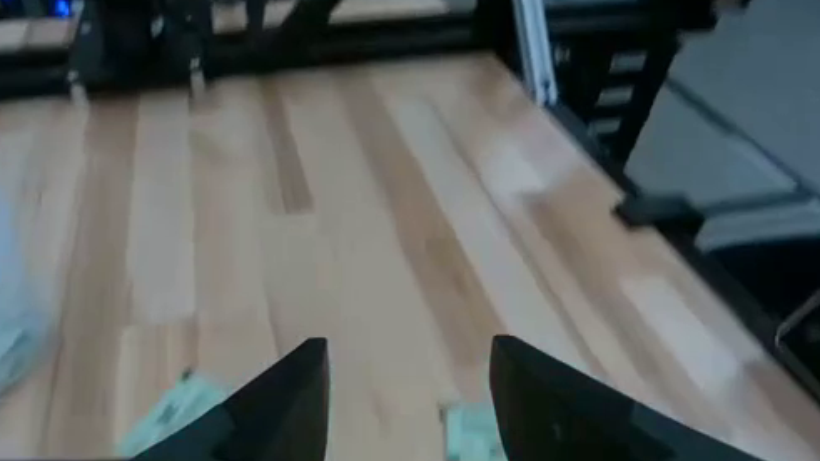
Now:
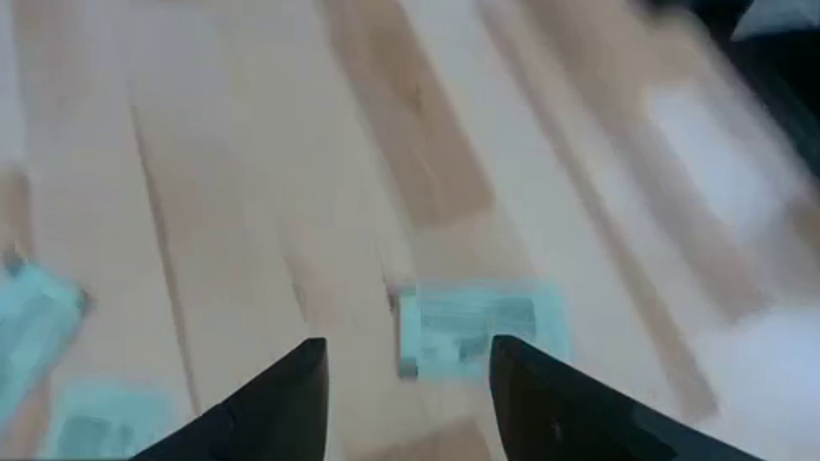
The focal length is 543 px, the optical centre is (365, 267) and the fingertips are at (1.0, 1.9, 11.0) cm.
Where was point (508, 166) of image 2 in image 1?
[525, 328]
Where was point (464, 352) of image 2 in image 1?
[493, 449]
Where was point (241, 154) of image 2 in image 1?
[336, 314]
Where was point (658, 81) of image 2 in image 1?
[636, 274]
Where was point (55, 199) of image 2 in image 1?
[215, 336]
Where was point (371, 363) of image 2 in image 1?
[426, 457]
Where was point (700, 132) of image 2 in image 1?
[670, 310]
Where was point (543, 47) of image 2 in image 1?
[550, 250]
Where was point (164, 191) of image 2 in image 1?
[284, 334]
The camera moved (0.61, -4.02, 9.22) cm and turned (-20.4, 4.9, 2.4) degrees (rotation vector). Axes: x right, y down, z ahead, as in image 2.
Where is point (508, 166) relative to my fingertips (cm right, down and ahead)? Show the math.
In image 1: (525, 328)
Lens distortion: small
Without the rotation = (525, 328) rotated by (20.4, -4.9, -2.4) degrees = (477, 127)
Disparity in y = 127 - 166 = -39 px
Pixels from centre = 127 - 267 = -140 px
Depth = (focal length * move down - pixels from centre * move ahead) / disparity = (543 * (-4.02) - (-140) * 9.22) / (-39) = (-2182.86 - (-1290.8)) / (-39) = -892.06 / (-39) = 22.9 cm
Right of the camera = (x - centre x) * depth / focal length = (508 - 365) * 22.9 / 543 = 6.0 cm
Down from the camera = (y - centre y) * depth / focal length = (166 - 267) * 22.9 / 543 = -4.3 cm
Offset = (right, down, depth) - fingertips = (6.0, -4.3, 22.9) - (1.0, 1.9, 11.0) = (5.0, -6.2, 11.9) cm
Would the fingertips close on that exact spot? no
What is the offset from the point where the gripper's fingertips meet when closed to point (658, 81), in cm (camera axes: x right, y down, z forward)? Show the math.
In image 1: (636, 274)
Lens distortion: small
Without the rotation = (636, 274) rotated by (20.4, -4.9, -2.4) degrees = (591, 66)
Disparity in x = 591 - 658 = -67 px
Pixels from centre = 591 - 365 = 226 px
Depth = (focal length * move right - pixels from centre * move ahead) / disparity = (543 * 0.61 - 226 * 9.22) / (-67) = (331.23 - 2083.72) / (-67) = -1752.49 / (-67) = 26.2 cm
Right of the camera: about 14.4 cm
Down from the camera: about -9.1 cm
Offset = (right, down, depth) - fingertips = (14.4, -9.1, 26.2) - (1.0, 1.9, 11.0) = (13.4, -11.0, 15.2) cm
Would the fingertips close on that exact spot? no
